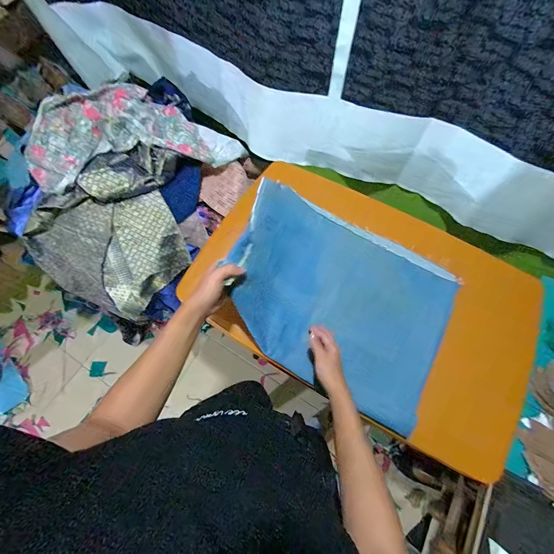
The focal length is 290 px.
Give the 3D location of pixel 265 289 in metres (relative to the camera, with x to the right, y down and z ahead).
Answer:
(-0.024, 0.026, 0.586)

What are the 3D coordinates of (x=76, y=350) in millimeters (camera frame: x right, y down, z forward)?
(-948, 346, 1361)

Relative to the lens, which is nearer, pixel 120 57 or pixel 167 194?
pixel 167 194

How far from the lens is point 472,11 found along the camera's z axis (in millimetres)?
490

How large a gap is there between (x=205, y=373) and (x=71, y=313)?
0.70m

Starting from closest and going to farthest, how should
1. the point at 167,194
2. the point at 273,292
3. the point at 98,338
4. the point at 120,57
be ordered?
1. the point at 273,292
2. the point at 167,194
3. the point at 120,57
4. the point at 98,338

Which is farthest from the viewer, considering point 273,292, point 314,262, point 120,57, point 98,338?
point 98,338

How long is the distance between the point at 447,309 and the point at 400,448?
818mm

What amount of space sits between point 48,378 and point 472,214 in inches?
70.65

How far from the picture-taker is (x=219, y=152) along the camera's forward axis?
2.953 ft

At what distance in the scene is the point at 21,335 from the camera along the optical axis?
1352 mm

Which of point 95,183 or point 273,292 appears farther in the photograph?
point 95,183

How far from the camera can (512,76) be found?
20.95 inches

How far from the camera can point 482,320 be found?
2.256 ft

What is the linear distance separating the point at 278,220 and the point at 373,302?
0.29m

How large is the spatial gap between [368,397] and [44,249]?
0.94 m

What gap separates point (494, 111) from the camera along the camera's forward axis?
587 millimetres

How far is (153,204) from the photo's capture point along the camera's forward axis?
83.4cm

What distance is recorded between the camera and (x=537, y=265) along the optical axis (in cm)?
87.1

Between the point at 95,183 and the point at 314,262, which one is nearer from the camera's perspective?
the point at 314,262

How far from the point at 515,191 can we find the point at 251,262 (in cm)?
67.3

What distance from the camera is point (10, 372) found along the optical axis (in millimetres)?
1304

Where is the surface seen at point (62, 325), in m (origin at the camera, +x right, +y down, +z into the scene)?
(-1.028, 0.231, 1.381)
